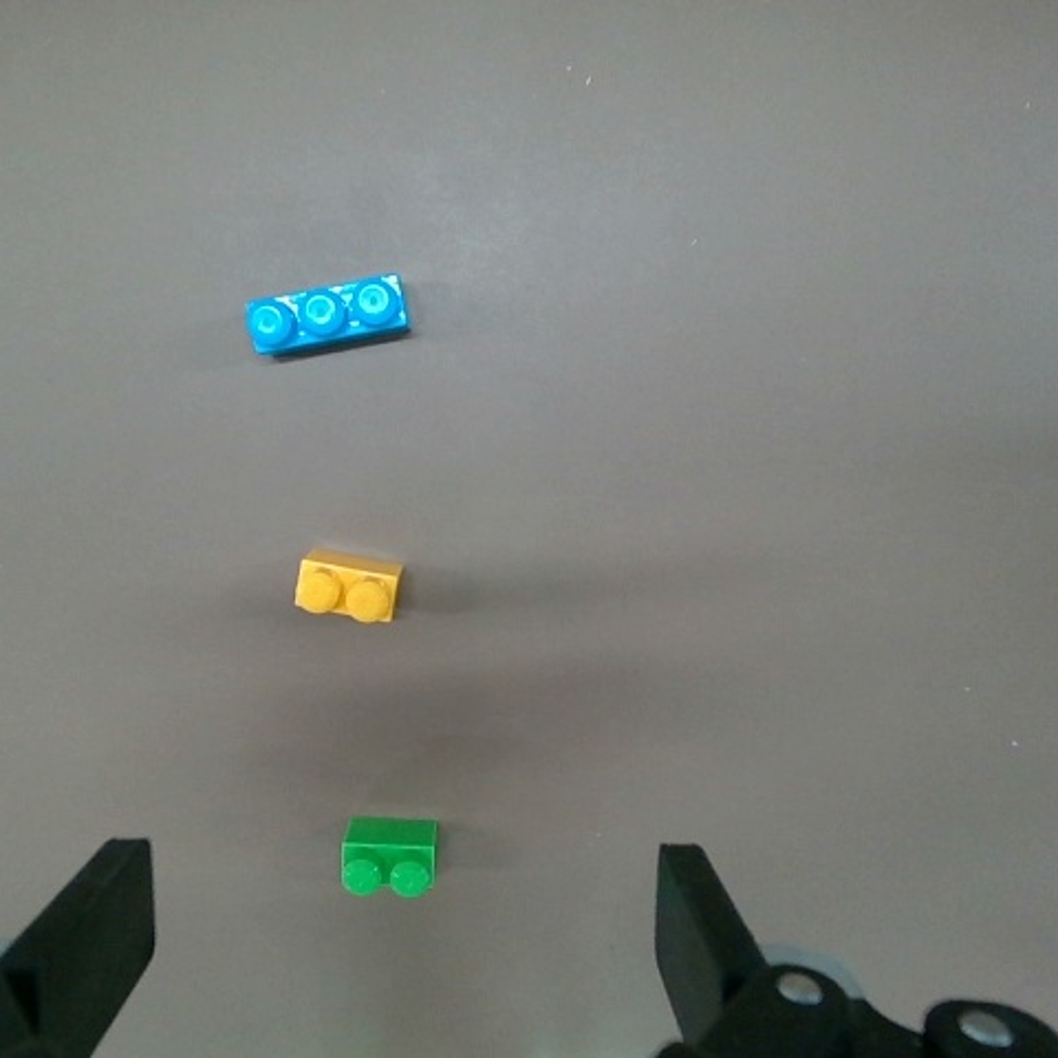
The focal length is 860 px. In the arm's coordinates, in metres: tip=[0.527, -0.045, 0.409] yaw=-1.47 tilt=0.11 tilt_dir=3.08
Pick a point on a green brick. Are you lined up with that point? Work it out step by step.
Green brick: at (389, 856)
Going straight down, the gripper lands at: (458, 507)
Offset right in the picture ≈ -0.051 m
Offset up in the picture ≈ -0.232 m
Picture right, in the arm's axes = (cos(yaw), sin(yaw)) = (cos(-1.47), sin(-1.47)) = (0.101, -0.995)
Picture up, in the arm's axes = (-sin(yaw), cos(yaw)) = (0.995, 0.101)
Move = offset right × picture right + offset up × picture up = -0.051 × (0.101, -0.995) + (-0.232) × (0.995, 0.101) = (-0.236, 0.027) m
Target = tip + move = (0.527, -0.045) + (-0.236, 0.027) = (0.291, -0.018) m
Length of the move = √((-0.236)² + 0.027²) = 0.238 m
Lined up (within 0.02 m)? 0.238 ≥ 0.02, so no
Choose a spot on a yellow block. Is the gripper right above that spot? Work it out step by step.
Yellow block: at (349, 583)
Going straight down, the gripper lands at: (458, 507)
Offset right in the picture ≈ -0.070 m
Offset up in the picture ≈ -0.041 m
Picture right, in the arm's axes = (cos(yaw), sin(yaw)) = (cos(-1.47), sin(-1.47)) = (0.101, -0.995)
Picture up, in the arm's axes = (-sin(yaw), cos(yaw)) = (0.995, 0.101)
Move = offset right × picture right + offset up × picture up = -0.070 × (0.101, -0.995) + (-0.041) × (0.995, 0.101) = (-0.048, 0.066) m
Target = tip + move = (0.527, -0.045) + (-0.048, 0.066) = (0.479, 0.021) m
Length of the move = √((-0.048)² + 0.066²) = 0.082 m
Lined up (within 0.02 m)? 0.082 ≥ 0.02, so no
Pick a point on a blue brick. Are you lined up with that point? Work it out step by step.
Blue brick: at (327, 316)
Going straight down, the gripper lands at: (458, 507)
Offset right in the picture ≈ -0.075 m
Offset up in the picture ≈ 0.123 m
Picture right, in the arm's axes = (cos(yaw), sin(yaw)) = (cos(-1.47), sin(-1.47)) = (0.101, -0.995)
Picture up, in the arm's axes = (-sin(yaw), cos(yaw)) = (0.995, 0.101)
Move = offset right × picture right + offset up × picture up = -0.075 × (0.101, -0.995) + 0.123 × (0.995, 0.101) = (0.115, 0.087) m
Target = tip + move = (0.527, -0.045) + (0.115, 0.087) = (0.642, 0.042) m
Length of the move = √(0.115² + 0.087²) = 0.144 m
Lined up (within 0.02 m)? 0.144 ≥ 0.02, so no
